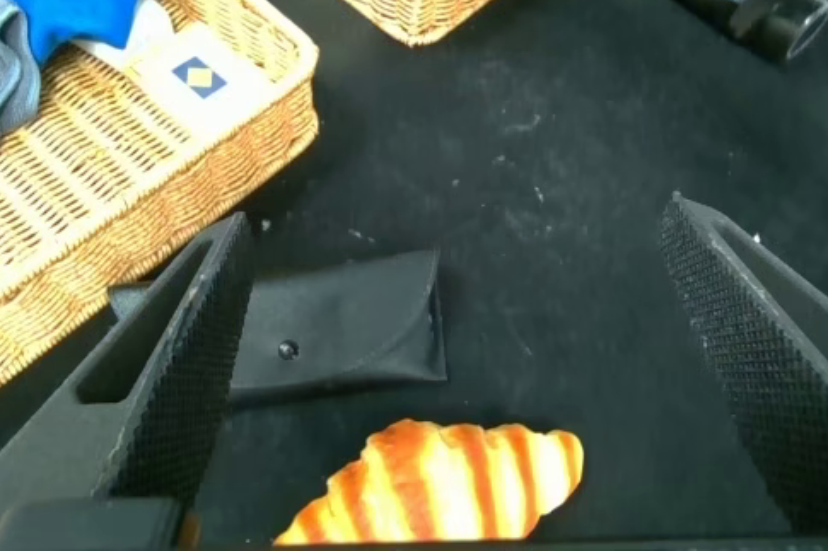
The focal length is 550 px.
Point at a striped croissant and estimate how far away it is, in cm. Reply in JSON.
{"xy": [444, 483], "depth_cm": 23.9}
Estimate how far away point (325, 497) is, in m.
0.255
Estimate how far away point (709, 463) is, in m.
0.299
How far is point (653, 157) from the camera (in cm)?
39.5
